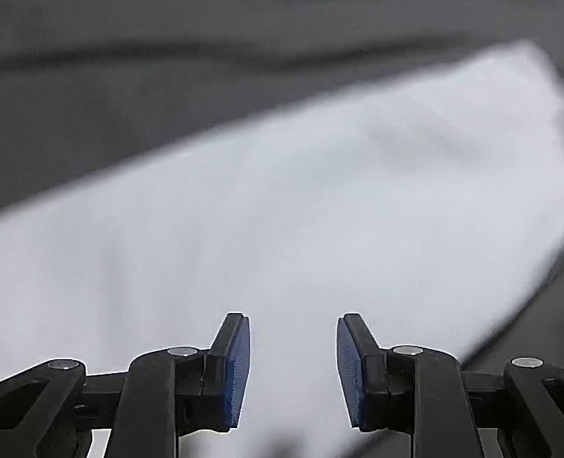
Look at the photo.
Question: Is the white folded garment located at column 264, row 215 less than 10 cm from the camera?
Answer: no

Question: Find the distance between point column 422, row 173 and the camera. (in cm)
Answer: 28.8 cm

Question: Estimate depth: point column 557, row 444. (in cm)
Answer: 6.7 cm

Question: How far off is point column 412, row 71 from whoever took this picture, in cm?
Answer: 36.3 cm

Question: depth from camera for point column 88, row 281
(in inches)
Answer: 8.8 in

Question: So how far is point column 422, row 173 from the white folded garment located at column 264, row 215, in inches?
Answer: 3.6 in

